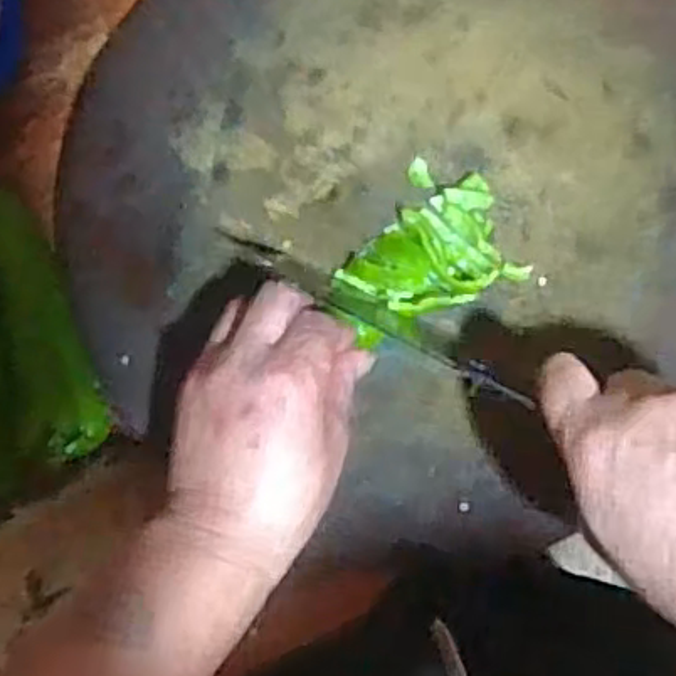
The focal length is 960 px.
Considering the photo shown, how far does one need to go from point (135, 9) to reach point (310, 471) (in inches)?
11.39

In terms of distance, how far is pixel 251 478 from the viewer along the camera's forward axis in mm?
403

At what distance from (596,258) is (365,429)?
147 millimetres

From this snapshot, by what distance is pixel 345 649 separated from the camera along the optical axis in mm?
494

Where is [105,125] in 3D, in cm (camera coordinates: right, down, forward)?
(-12.8, -11.7, 52.1)

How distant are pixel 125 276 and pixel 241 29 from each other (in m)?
0.147

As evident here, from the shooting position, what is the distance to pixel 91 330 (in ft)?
1.683

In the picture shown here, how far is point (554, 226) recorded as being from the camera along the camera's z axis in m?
0.496

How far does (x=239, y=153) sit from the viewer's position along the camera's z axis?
50.8 centimetres

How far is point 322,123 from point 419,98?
54 mm

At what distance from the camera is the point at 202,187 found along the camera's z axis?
1.660 feet

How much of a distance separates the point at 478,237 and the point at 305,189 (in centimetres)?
9.4

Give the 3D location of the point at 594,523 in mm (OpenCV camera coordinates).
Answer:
(96, 69, 368)

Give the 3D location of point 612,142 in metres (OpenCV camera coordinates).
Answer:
(0.143, -0.103, 0.499)

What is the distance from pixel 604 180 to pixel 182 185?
0.724 ft

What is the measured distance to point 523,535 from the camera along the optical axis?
49.0cm

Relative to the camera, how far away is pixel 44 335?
1.702 ft

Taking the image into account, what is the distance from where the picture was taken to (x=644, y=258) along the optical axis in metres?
0.490
